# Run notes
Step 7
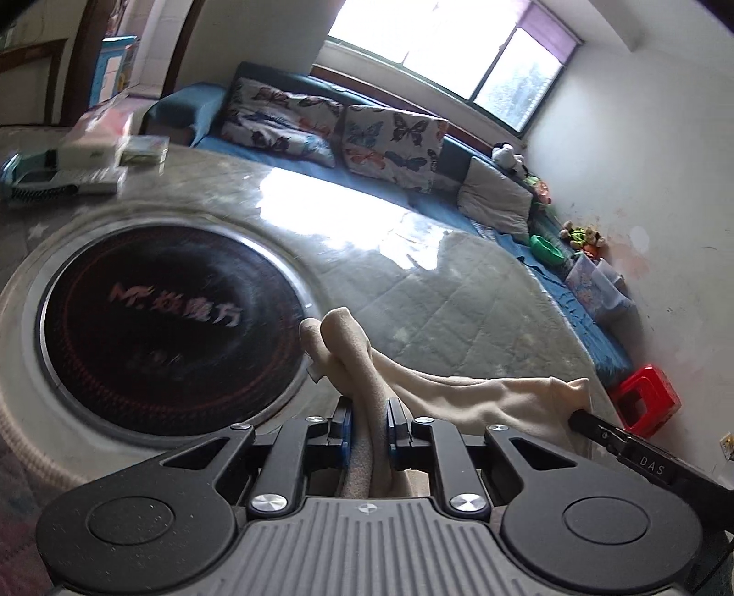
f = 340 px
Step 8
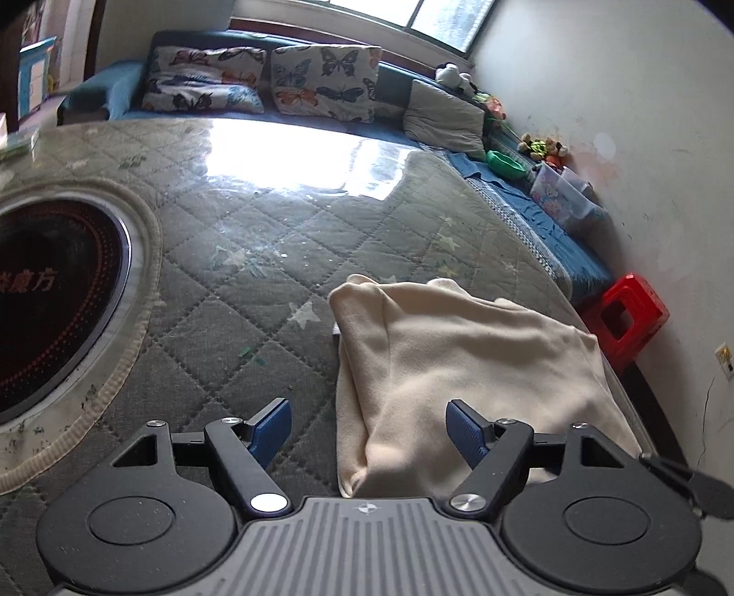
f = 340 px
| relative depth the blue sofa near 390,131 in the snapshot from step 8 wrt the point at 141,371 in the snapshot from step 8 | 160 centimeters |
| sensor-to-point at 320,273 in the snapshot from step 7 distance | 36 centimeters |
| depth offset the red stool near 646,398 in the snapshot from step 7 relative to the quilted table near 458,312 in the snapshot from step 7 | 86 centimeters |
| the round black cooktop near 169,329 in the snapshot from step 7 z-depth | 23 centimeters |
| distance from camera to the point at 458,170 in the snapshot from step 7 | 207 centimeters |
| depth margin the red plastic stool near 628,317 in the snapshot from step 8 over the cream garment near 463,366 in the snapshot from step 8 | 116 centimeters |
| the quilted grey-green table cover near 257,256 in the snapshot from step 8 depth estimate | 26 centimeters |
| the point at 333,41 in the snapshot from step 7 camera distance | 195 centimeters |
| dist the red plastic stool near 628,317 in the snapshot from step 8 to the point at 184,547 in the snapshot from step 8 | 192 centimeters |
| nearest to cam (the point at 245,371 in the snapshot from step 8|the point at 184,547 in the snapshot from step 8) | The point at 184,547 in the snapshot from step 8 |
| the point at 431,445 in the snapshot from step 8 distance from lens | 17 centimeters |
